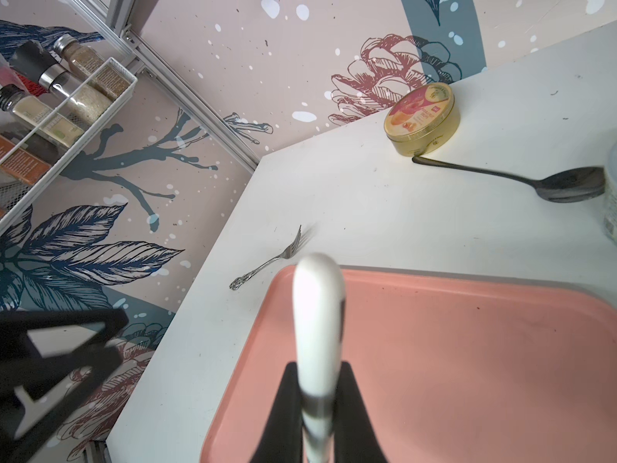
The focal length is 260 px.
Is the point at (452, 340) or is the point at (166, 320) the farther one from the camera?
=> The point at (166, 320) is further away.
Is the point at (382, 412) or is the point at (348, 58) the farther one from the camera?
=> The point at (348, 58) is further away.
Is the point at (523, 235) or is the point at (408, 21) the farther one from the camera?
=> The point at (408, 21) is further away.
